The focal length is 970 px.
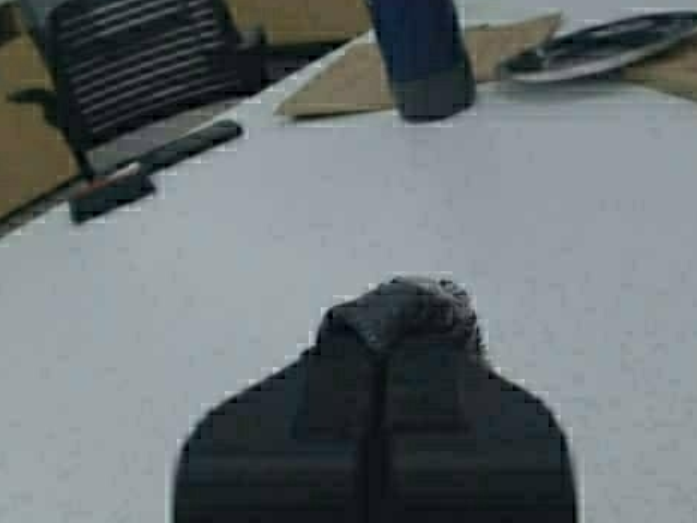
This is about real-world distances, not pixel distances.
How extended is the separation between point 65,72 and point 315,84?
42.22 inches

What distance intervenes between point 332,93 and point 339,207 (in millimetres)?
316

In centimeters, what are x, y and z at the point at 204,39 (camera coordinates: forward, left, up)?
(209.3, 30.7, 47.5)

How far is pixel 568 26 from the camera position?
1.106 meters

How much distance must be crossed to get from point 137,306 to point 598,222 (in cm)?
36.8

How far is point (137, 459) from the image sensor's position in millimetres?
582

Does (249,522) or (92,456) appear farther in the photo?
(92,456)

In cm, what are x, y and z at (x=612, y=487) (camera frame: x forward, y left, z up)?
(43.0, -11.9, -10.3)

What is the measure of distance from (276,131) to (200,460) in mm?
992

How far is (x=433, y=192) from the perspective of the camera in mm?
795

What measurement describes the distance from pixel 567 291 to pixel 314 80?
653 mm

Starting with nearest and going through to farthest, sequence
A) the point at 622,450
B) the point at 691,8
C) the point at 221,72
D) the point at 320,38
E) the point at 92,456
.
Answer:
the point at 622,450 < the point at 92,456 < the point at 691,8 < the point at 221,72 < the point at 320,38

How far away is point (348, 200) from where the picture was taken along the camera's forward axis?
84.0cm

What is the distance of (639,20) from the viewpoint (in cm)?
98.5

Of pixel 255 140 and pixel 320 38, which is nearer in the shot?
pixel 255 140

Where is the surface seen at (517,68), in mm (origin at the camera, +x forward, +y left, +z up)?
(978, -172, 198)

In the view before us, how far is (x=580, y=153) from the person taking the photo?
0.771 metres

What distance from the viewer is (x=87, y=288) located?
2.800ft

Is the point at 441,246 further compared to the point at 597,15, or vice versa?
the point at 597,15

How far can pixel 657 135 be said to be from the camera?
29.73 inches

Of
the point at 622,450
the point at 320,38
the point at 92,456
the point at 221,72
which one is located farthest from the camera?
the point at 320,38

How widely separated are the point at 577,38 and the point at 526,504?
96.3 centimetres

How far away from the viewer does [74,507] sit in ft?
1.836
